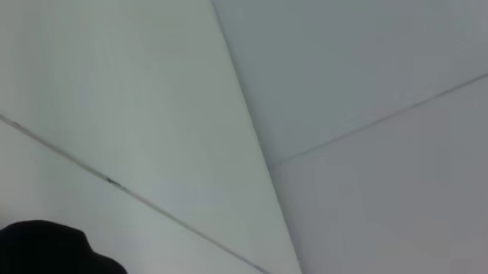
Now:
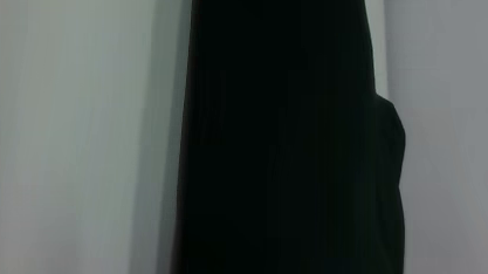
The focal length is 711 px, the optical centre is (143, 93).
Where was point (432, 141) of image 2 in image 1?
out of view
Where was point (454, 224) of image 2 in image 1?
out of view
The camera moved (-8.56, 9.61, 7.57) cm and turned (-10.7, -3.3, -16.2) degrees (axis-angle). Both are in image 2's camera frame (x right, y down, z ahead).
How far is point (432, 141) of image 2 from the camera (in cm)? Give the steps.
Same point in image 1: out of view, so can't triangulate
Estimated depth ≈ 81.8 cm
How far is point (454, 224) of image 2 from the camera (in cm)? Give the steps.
Same point in image 1: out of view, so can't triangulate
Estimated depth ≈ 77.6 cm
